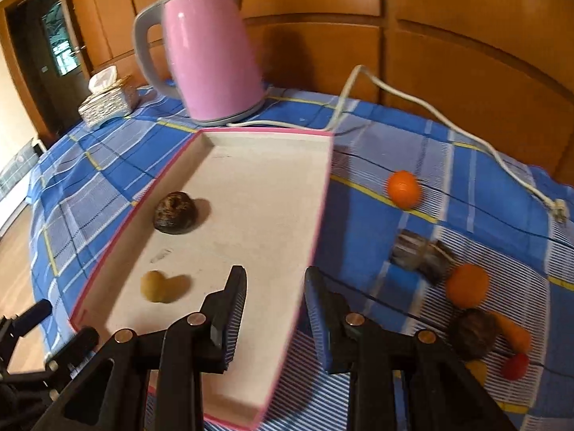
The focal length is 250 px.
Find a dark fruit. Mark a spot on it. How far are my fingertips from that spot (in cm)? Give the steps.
Where the fingertips would meet: at (277, 274), depth ≈ 12.9 cm
Dark fruit: at (175, 212), depth ≈ 22.5 cm
Ahead = object depth − fingertip depth = 22.5 − 12.9 = 9.6 cm
Right of the fingertips ≈ -9.9 cm
Down from the fingertips ≈ -3.1 cm
Distance = √(ahead² + right² + down²) = √(9.6² + (-9.9)² + (-3.1)²) = 14.1 cm
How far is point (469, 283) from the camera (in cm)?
13.7
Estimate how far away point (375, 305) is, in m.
0.172
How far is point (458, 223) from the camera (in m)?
0.206
